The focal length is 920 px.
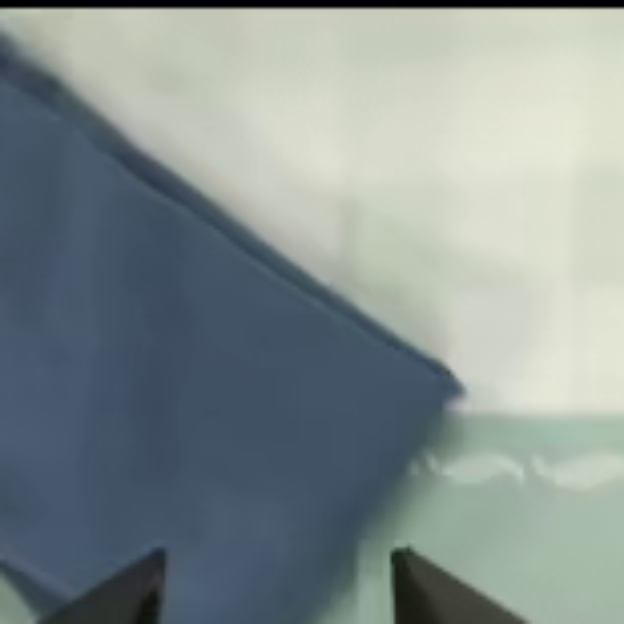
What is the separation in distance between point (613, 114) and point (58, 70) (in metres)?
0.208

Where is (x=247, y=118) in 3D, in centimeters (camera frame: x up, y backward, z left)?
(6.8, -33.5, 2.3)

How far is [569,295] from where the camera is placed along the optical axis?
28.9cm

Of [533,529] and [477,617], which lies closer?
[477,617]

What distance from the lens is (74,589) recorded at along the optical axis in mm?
337

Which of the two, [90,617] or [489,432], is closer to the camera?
[90,617]

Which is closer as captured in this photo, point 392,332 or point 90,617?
point 90,617

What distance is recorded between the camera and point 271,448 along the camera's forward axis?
0.320 meters

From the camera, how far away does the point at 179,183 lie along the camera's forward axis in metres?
0.347

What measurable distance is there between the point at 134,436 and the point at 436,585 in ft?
0.616

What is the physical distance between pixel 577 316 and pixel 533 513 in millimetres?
64

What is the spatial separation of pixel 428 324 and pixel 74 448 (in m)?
0.139

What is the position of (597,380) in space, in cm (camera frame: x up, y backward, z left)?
(-2.1, -28.6, -8.7)

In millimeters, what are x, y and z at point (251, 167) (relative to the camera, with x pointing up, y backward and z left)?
(52, -335, 22)

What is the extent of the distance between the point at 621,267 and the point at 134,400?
0.172m

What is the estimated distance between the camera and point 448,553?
30.6 cm

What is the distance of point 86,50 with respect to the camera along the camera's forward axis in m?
0.361

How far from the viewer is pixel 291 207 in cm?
32.9

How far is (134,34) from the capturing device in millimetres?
351

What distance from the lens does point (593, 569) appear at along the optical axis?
11.14 inches

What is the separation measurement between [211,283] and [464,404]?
98 millimetres
